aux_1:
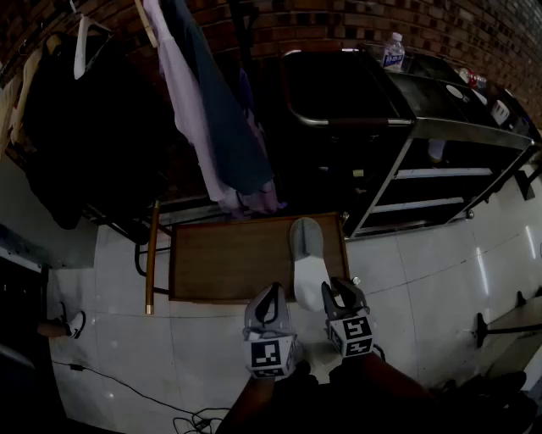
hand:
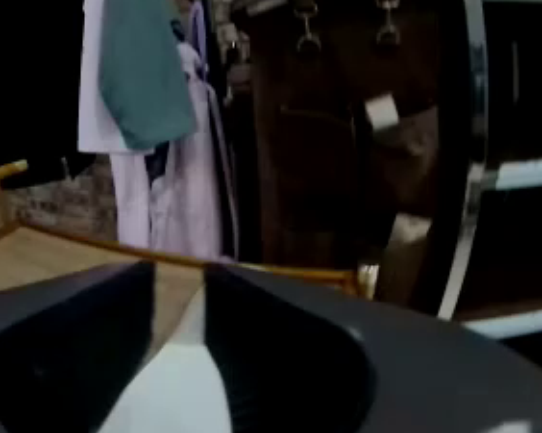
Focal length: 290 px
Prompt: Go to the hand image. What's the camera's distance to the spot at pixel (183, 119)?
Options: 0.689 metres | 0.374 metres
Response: 0.374 metres

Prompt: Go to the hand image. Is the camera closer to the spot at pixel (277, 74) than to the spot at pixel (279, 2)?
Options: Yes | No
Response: No

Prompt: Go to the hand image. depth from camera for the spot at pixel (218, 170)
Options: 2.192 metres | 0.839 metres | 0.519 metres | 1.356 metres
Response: 0.519 metres

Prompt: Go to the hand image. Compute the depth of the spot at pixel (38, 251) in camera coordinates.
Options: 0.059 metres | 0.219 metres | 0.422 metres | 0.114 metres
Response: 0.422 metres

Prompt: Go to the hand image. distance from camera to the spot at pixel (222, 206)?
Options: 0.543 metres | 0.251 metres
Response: 0.543 metres

